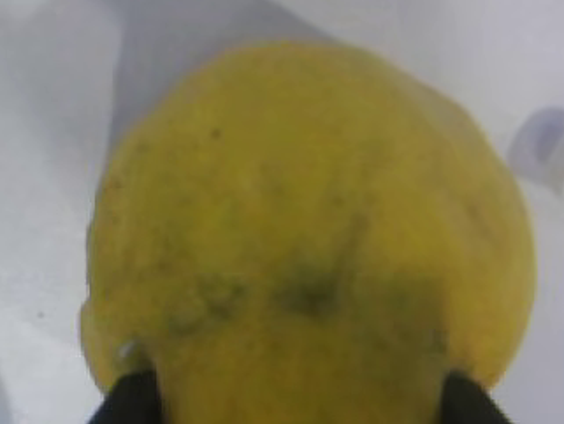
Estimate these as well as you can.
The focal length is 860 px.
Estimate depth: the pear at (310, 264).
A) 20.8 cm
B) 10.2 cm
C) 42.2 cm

B

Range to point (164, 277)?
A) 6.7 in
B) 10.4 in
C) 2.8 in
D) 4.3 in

D

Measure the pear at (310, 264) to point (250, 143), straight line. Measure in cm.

1.8 cm

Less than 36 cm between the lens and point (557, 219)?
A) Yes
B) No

A

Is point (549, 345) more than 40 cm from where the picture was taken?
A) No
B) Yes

A

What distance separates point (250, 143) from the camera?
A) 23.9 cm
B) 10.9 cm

B

